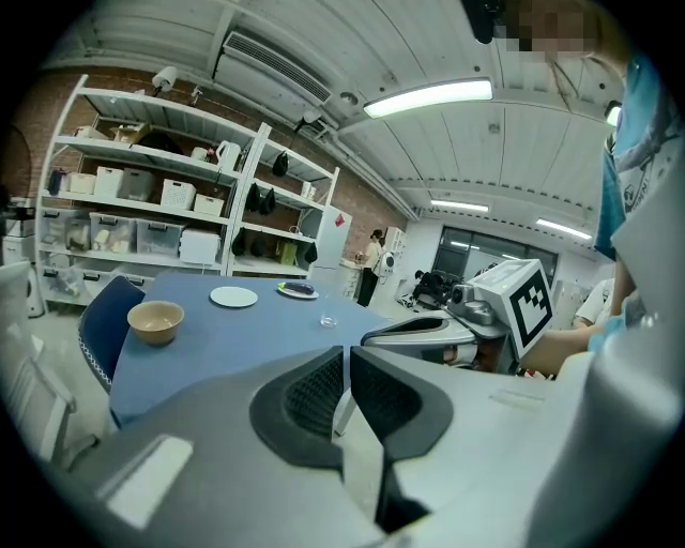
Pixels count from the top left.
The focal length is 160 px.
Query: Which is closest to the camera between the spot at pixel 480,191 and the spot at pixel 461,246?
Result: The spot at pixel 480,191
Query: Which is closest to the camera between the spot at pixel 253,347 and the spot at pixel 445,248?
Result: The spot at pixel 253,347
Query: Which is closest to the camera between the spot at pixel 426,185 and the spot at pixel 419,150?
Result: The spot at pixel 419,150
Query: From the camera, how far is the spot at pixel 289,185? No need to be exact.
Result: 2.0 metres
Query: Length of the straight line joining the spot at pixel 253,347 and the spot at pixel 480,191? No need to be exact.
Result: 3.8 metres
